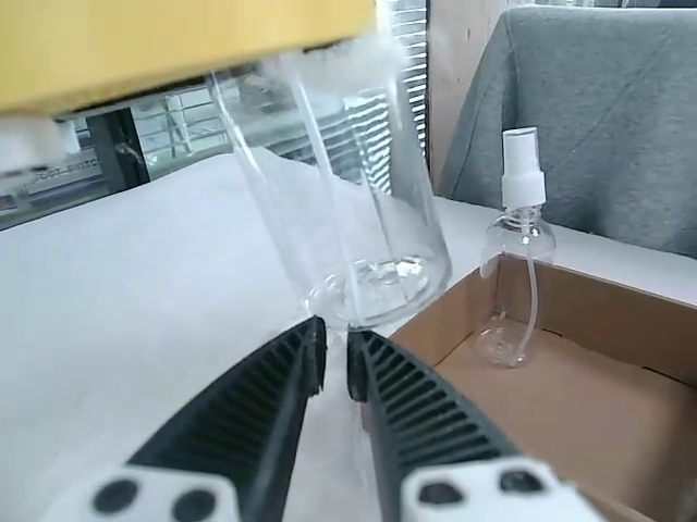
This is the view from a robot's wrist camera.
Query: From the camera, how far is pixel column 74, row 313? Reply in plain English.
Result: It's about 444 mm away.
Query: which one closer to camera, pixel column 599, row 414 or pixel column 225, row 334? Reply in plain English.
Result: Pixel column 599, row 414, it seems.
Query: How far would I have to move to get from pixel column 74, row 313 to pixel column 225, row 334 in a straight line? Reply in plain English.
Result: Approximately 147 mm.
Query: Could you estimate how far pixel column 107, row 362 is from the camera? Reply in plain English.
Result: The camera is 382 mm from pixel column 107, row 362.
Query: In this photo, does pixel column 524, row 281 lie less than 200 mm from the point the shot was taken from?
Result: Nope.
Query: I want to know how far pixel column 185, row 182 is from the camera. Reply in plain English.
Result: It's 756 mm away.
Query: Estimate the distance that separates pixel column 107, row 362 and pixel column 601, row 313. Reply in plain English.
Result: That's roughly 364 mm.
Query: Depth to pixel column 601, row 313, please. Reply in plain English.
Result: Roughly 330 mm from the viewpoint.
